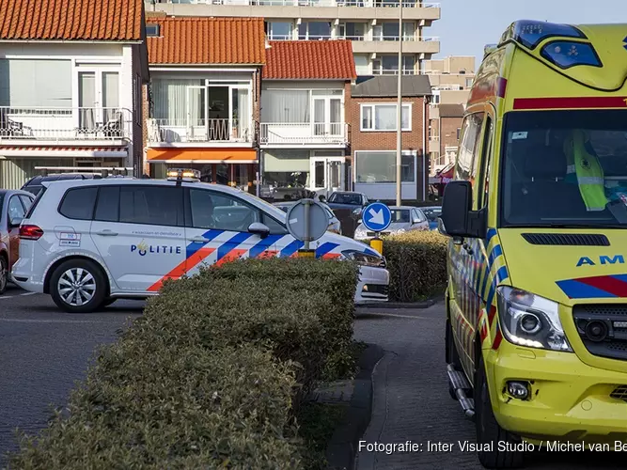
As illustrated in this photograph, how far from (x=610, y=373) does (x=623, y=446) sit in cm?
48

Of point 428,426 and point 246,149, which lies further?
point 246,149

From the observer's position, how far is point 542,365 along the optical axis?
592 centimetres

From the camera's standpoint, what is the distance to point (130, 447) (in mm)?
3694

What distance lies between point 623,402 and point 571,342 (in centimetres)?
43

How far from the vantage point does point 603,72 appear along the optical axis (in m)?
7.26

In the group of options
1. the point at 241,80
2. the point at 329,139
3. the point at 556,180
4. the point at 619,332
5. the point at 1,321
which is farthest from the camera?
the point at 329,139

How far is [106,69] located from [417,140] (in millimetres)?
30685

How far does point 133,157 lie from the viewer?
34915 mm

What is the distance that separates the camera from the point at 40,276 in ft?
50.0

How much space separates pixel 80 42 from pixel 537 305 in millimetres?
29517

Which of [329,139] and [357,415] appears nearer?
[357,415]

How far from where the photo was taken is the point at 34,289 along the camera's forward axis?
50.0 ft

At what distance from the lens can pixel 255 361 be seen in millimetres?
5092

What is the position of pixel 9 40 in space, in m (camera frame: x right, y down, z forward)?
(-9.46, -6.05, 33.31)

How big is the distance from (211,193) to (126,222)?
4.24 feet

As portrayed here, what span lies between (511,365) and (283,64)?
165ft

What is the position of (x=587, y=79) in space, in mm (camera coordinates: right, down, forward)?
(1869, -1060, 7253)

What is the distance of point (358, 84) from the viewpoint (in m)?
61.9

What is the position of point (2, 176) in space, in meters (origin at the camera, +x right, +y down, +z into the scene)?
(-10.24, -1.93, 35.19)

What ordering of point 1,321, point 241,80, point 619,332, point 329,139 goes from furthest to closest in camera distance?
point 329,139 → point 241,80 → point 1,321 → point 619,332

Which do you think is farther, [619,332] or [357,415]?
[357,415]

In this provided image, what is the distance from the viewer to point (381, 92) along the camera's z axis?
6126cm
